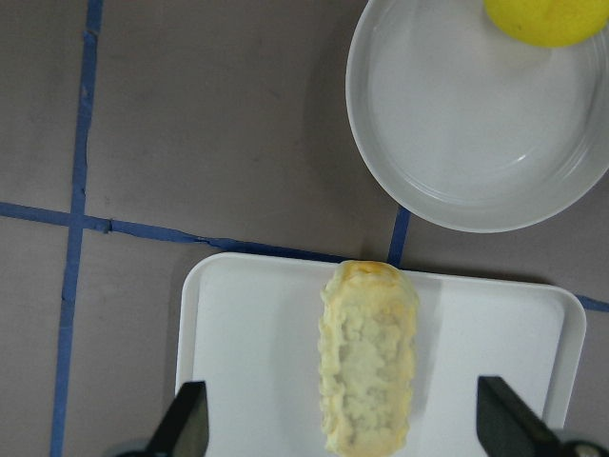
For the jaws to reach the lemon at (540, 23), they need to travel 12.9 centimetres to the right, 16.9 centimetres up and 12.5 centimetres forward.
Projected onto the approach axis, the distance from the fingertips to the bread at (371, 300) comes to 13.5 centimetres.
The bread at (371, 300) lies to the gripper's right.
